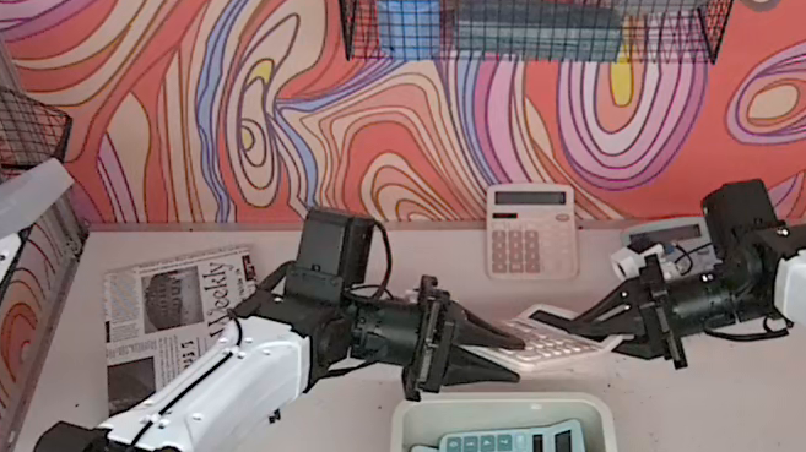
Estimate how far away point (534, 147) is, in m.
1.174
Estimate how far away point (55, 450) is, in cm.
50.8
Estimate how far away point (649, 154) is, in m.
1.189
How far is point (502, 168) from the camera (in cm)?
120.0
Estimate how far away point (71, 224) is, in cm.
122.3
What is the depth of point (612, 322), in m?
0.857
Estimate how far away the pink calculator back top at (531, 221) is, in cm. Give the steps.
Actual size ≈ 12.4 cm
Edge pixels: (485, 221), (577, 221)
Apparent size = 577 − 485 = 92 px
Focal length ≈ 900 px
Distance = focal length × actual size / apparent size = 900 × 12.4 / 92 = 121.3 cm
